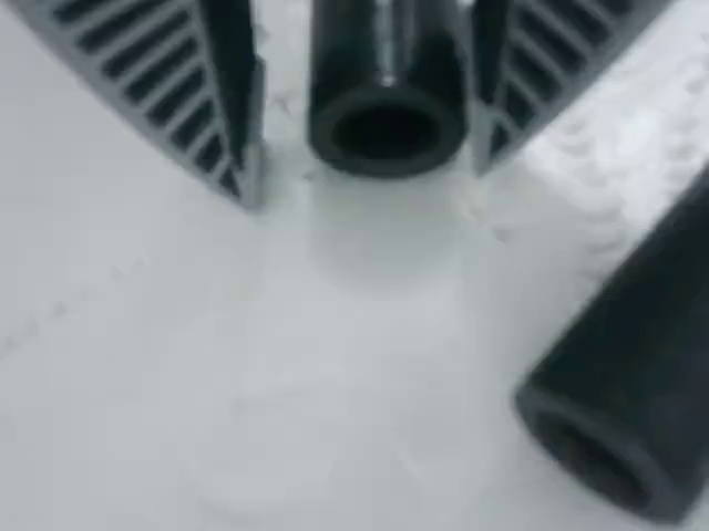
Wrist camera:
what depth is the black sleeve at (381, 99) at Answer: It's about 10 centimetres away.
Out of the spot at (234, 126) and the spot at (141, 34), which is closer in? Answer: Looks like the spot at (141, 34).
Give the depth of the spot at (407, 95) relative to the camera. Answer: 10 centimetres or so.
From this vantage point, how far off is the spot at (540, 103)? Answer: Estimated at 10 centimetres.
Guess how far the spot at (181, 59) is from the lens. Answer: Maybe 9 centimetres.
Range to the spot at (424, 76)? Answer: Estimated at 10 centimetres.
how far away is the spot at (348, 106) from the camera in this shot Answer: Somewhere near 10 centimetres.
